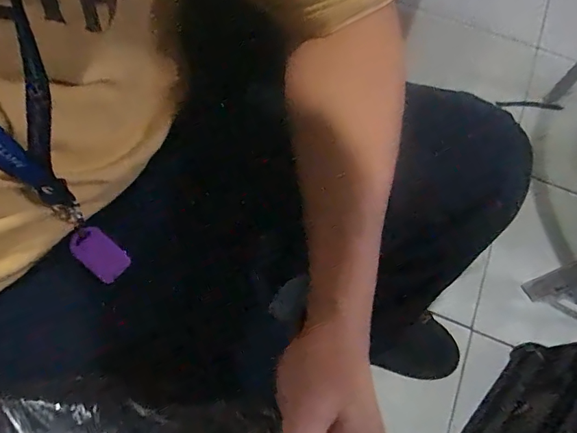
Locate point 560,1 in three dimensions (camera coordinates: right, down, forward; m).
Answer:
(0.724, -0.573, 1.166)

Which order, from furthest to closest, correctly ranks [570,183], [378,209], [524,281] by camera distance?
1. [570,183]
2. [524,281]
3. [378,209]

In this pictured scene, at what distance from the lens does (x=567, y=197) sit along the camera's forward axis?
1027 millimetres

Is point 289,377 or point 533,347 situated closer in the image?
point 289,377

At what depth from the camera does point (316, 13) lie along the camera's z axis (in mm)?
321

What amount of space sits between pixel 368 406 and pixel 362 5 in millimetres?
278

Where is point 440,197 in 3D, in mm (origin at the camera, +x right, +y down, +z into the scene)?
(189, -23, 547)

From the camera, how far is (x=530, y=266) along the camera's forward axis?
95.8 cm

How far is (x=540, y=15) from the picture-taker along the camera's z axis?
3.883 feet

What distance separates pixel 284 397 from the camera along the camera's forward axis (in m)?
0.264

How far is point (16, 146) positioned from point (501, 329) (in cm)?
90.4

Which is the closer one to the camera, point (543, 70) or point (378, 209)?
point (378, 209)

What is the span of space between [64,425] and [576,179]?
1.230m

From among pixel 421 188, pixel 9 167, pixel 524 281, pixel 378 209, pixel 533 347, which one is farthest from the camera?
pixel 524 281

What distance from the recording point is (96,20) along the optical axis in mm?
250

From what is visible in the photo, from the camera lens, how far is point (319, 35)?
0.333 metres

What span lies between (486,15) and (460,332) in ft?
2.907

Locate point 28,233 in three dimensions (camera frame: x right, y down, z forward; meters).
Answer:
(-0.185, 0.012, 0.312)

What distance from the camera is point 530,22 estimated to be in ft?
3.892

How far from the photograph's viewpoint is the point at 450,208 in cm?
53.9

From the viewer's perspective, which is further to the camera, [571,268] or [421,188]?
[571,268]

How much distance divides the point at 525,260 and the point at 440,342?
276 millimetres

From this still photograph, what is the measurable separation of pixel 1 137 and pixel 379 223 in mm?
244
